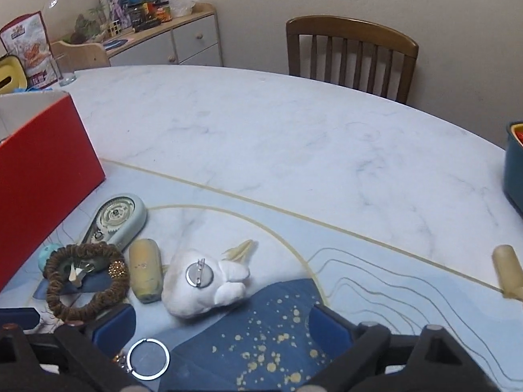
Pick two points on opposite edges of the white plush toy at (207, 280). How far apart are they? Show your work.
Actual size ≈ 5.8 cm
Edge pixels: (163, 287), (249, 274)
Size in the image = sqrt((249 - 163)^2 + (287 - 274)^2) = 87 px
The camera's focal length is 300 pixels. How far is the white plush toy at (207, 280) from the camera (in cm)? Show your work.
Depth = focal length * actual size / size in the image = 300 * 5.8 / 87 = 20.0 cm
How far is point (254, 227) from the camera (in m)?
0.244
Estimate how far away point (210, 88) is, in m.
0.433
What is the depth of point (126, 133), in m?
0.372
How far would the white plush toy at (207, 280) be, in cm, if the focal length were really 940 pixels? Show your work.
Depth = focal length * actual size / size in the image = 940 * 5.8 / 87 = 62.7 cm
